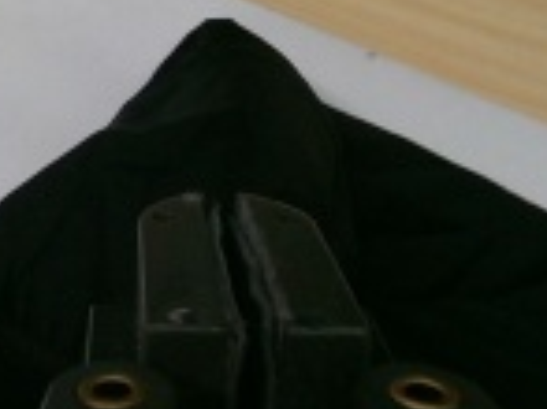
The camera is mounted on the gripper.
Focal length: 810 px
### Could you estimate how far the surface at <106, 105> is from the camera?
242 mm

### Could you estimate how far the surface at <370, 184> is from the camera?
226 mm

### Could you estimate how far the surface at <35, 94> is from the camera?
244 mm

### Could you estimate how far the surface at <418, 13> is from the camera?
296 mm

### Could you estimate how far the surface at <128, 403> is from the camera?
68 mm

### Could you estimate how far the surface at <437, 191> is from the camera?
226 mm

